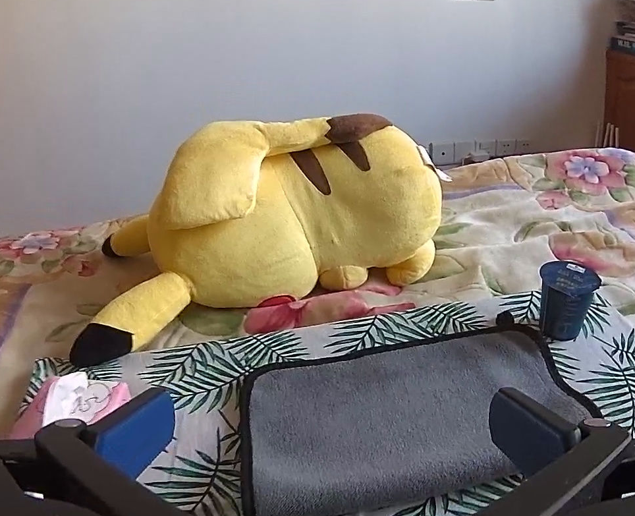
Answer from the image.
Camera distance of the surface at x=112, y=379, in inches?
The distance between the lens and the surface at x=112, y=379 is 18.3 inches.

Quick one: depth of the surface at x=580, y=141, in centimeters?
In this image, the depth of the surface at x=580, y=141 is roughly 168.7 centimeters.

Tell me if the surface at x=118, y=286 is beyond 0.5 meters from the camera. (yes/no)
yes

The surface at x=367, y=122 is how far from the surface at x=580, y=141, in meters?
The segment joining the surface at x=580, y=141 and the surface at x=367, y=122 has a length of 1.469 meters.

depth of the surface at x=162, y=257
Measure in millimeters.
The surface at x=162, y=257 lies at roughly 582 millimeters from the camera.

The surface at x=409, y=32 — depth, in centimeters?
Measured from the camera, the surface at x=409, y=32 is 146.7 centimeters away.

